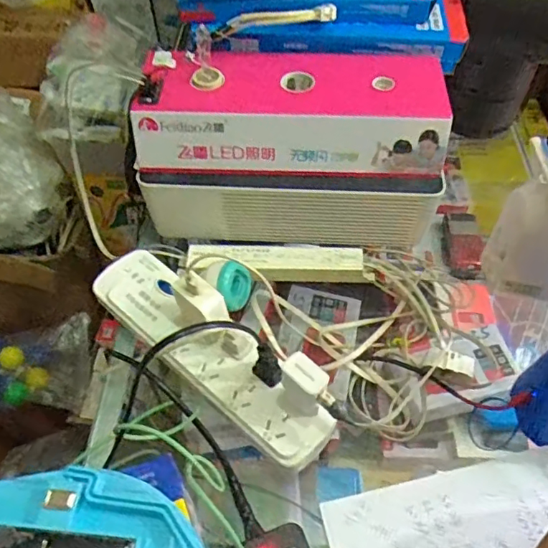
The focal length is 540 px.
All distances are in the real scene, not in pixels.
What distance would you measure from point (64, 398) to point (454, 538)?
33.32 inches

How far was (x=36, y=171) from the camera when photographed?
3.042 feet

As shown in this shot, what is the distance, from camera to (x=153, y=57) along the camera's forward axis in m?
0.552

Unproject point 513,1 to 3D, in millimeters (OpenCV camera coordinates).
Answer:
(280, -319, 625)

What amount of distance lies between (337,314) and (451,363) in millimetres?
206

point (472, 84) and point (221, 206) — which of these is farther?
point (472, 84)

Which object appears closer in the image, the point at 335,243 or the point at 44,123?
the point at 335,243

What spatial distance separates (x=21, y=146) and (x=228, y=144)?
564mm

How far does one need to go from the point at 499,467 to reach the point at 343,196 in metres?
0.282

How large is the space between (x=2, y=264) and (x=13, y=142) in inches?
8.40

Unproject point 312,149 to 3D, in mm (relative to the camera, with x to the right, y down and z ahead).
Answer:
(37, -119, 516)

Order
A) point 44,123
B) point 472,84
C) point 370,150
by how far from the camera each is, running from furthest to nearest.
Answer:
point 44,123
point 472,84
point 370,150

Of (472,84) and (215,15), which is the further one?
(472,84)

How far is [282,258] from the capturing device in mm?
567

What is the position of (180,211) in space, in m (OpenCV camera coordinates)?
(-0.098, -0.065, 0.566)

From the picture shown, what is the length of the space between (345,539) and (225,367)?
6.76 inches

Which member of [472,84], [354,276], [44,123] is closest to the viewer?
[354,276]

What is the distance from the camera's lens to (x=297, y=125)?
0.504 meters

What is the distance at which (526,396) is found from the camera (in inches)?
17.91

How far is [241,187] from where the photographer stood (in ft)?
1.738

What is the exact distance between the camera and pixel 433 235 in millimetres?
905

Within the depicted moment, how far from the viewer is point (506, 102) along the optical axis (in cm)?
67.2

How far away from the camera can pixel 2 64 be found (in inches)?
38.59
